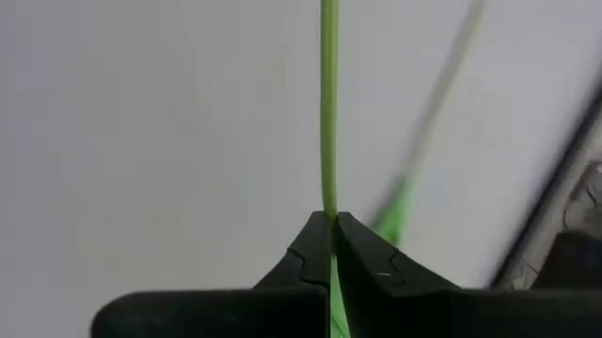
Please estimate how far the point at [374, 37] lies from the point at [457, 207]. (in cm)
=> 23 centimetres
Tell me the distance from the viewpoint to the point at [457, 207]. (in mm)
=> 375 millimetres
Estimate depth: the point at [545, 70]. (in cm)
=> 37 centimetres
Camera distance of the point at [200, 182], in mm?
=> 253 millimetres
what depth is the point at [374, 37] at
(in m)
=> 0.27 metres
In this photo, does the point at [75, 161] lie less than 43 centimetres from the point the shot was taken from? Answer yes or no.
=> yes
